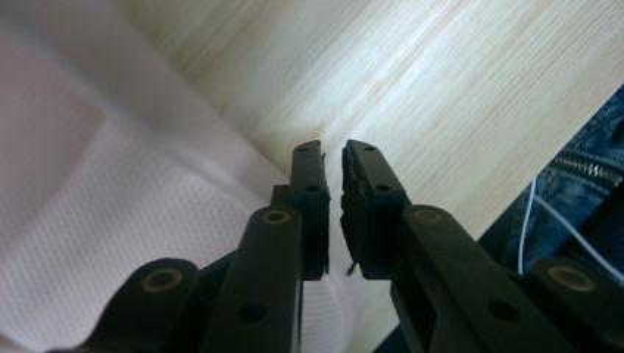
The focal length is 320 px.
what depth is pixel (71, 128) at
10.6 cm.

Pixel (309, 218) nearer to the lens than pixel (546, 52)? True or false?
True.

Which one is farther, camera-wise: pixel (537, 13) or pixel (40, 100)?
Pixel (537, 13).

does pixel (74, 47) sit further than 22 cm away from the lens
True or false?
False.

